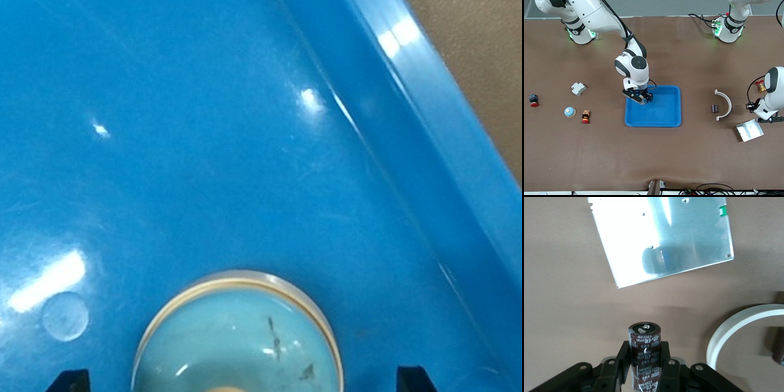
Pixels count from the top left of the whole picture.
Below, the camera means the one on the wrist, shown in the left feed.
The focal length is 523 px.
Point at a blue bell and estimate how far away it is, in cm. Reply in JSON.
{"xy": [237, 390], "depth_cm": 13.2}
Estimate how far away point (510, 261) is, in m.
0.141
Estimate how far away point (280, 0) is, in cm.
17.1
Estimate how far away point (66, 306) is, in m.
0.172
